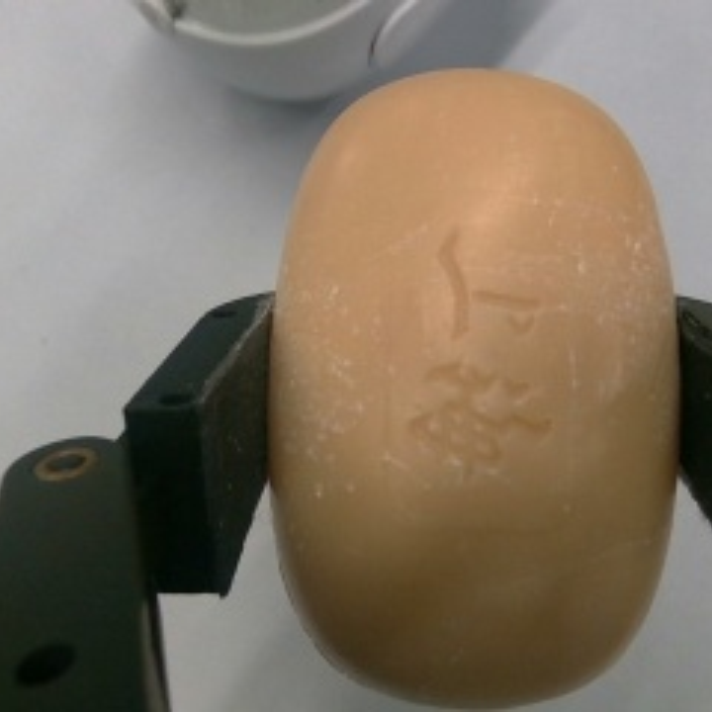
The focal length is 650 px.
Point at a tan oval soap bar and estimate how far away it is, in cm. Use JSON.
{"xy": [476, 387], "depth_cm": 7.9}
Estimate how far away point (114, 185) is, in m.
0.187
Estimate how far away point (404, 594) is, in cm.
8.0
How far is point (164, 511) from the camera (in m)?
0.074
